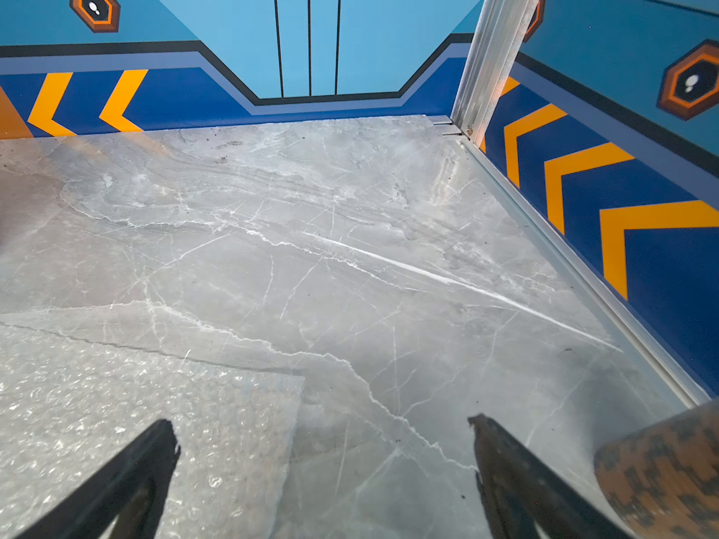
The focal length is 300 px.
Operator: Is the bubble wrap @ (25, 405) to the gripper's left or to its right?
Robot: Left.
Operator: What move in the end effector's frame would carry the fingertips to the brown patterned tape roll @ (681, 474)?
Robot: 5.4 in to the right, 1.3 in down, 0.4 in forward.
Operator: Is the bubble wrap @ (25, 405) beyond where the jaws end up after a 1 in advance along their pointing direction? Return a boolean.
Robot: True
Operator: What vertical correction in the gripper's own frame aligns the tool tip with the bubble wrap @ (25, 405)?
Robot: 2.1 in down.
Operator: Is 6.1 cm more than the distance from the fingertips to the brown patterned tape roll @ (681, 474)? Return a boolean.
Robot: False
